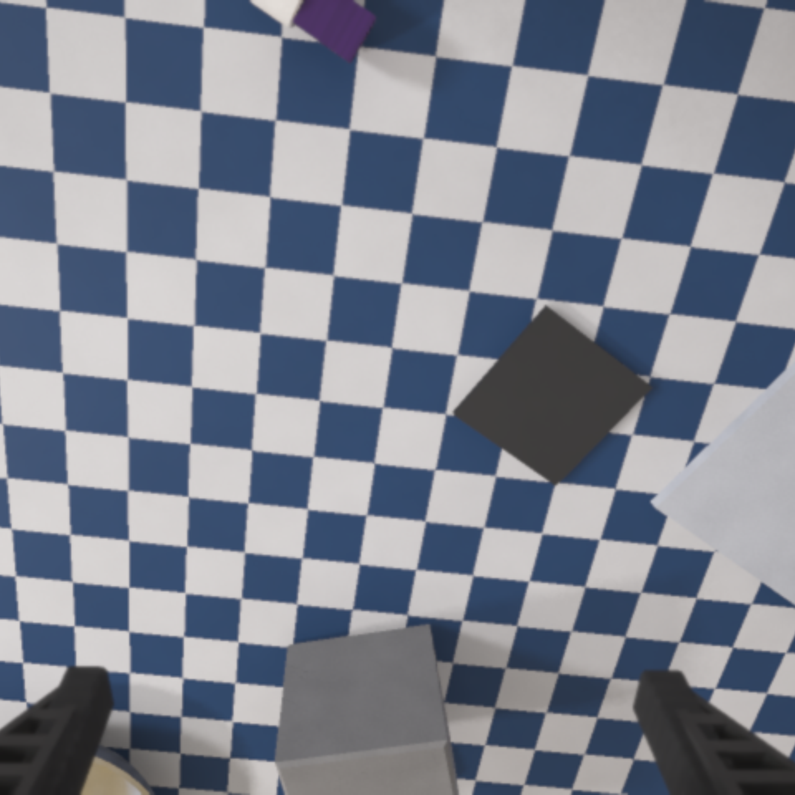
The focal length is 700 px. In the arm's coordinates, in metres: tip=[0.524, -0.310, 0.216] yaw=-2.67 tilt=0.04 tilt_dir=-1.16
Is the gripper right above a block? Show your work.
Block: at (365, 717)
Spot straight below the gripper: (360, 384)
Error right in the picture ~ 0.001 m
Error up in the picture ~ -0.106 m
Picture right, in the arm's axes = (cos(yaw), sin(yaw)) = (cos(-2.67), sin(-2.67)) = (-0.891, -0.454)
Picture up, in the arm's axes = (-sin(yaw), cos(yaw)) = (0.454, -0.891)
Move = error right * picture right + error up * picture up = 0.001 * (-0.891, -0.454) + (-0.106) * (0.454, -0.891) = (-0.049, 0.094) m
Target = tip + move = (0.524, -0.310) + (-0.049, 0.094) = (0.475, -0.216) m
Length of the move = sqrt((-0.049)**2 + 0.094**2) = 0.106 m
Lined up (within 0.02 m)? 0.106 >= 0.02, so no
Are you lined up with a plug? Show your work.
Plug: at (325, 22)
Spot straight below the gripper: (360, 384)
Error right in the picture ~ -0.011 m
Error up in the picture ~ 0.107 m
Picture right, in the arm's axes = (cos(yaw), sin(yaw)) = (cos(-2.67), sin(-2.67)) = (-0.891, -0.454)
Picture up, in the arm's axes = (-sin(yaw), cos(yaw)) = (0.454, -0.891)
Move = error right * picture right + error up * picture up = -0.011 * (-0.891, -0.454) + 0.107 * (0.454, -0.891) = (0.058, -0.090) m
Target = tip + move = (0.524, -0.310) + (0.058, -0.090) = (0.582, -0.400) m
Length of the move = sqrt(0.058**2 + (-0.090)**2) = 0.107 m
Lined up (within 0.02 m)? 0.107 >= 0.02, so no
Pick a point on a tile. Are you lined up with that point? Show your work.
Tile: at (550, 396)
Spot straight below the gripper: (360, 384)
Error right in the picture ~ 0.063 m
Error up in the picture ~ -0.004 m
Picture right, in the arm's axes = (cos(yaw), sin(yaw)) = (cos(-2.67), sin(-2.67)) = (-0.891, -0.454)
Picture up, in the arm's axes = (-sin(yaw), cos(yaw)) = (0.454, -0.891)
Move = error right * picture right + error up * picture up = 0.063 * (-0.891, -0.454) + (-0.004) * (0.454, -0.891) = (-0.058, -0.025) m
Target = tip + move = (0.524, -0.310) + (-0.058, -0.025) = (0.466, -0.335) m
Length of the move = sqrt((-0.058)**2 + (-0.025)**2) = 0.063 m
Lined up (within 0.02 m)? 0.063 >= 0.02, so no
